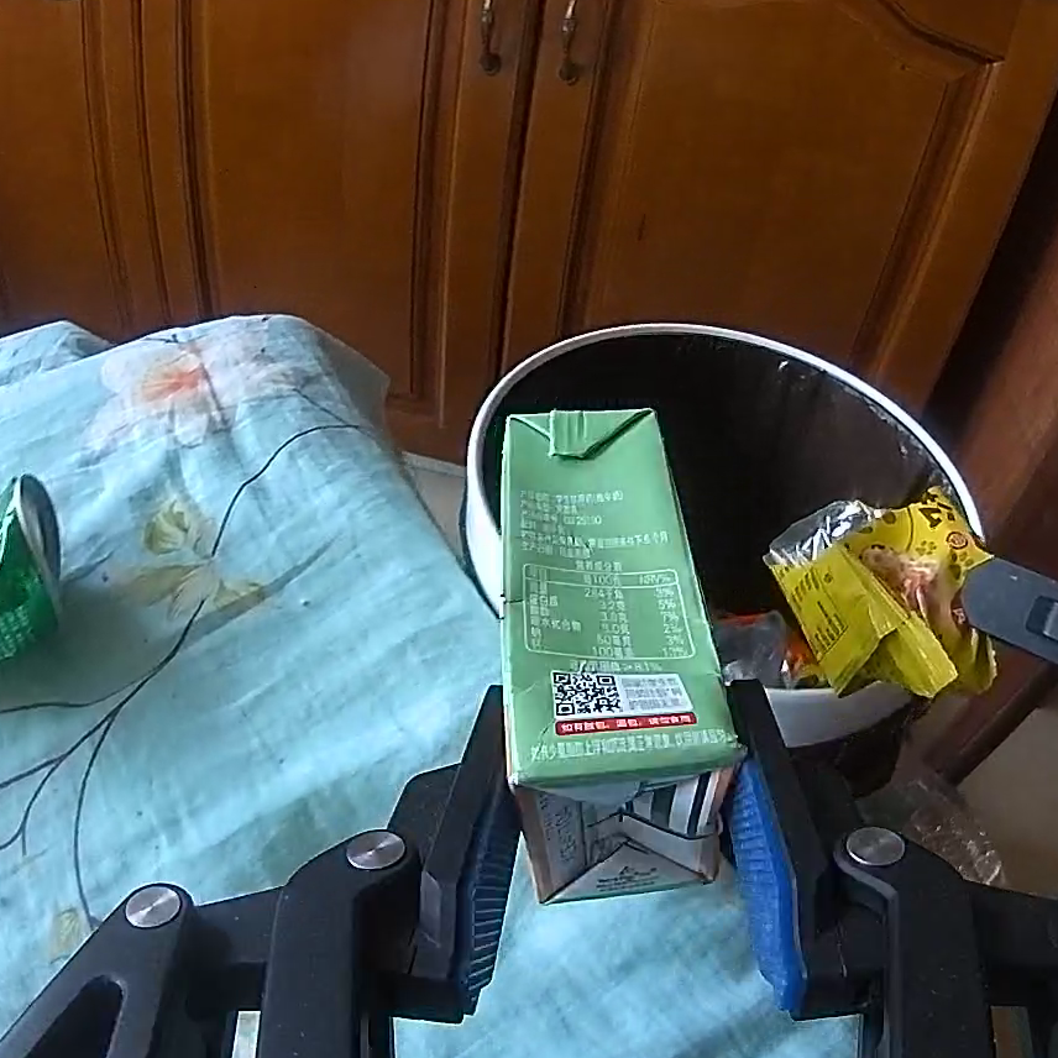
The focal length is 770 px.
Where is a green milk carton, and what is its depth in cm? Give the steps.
Position in the image: (603, 606)
Endpoints: (504, 660), (710, 640)
Size in the image = sqrt((710 - 504)^2 + (660 - 640)^2) = 207 px
True size: about 3.1 cm
Distance = focal length * true size / size in the image = 770 * 3.1 / 207 = 11.5 cm
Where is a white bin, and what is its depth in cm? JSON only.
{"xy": [875, 717], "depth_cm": 23.0}
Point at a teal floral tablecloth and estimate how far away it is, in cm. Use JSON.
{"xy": [183, 655], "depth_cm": 20.4}
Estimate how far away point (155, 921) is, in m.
0.061
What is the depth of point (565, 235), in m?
0.684
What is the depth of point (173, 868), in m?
0.158
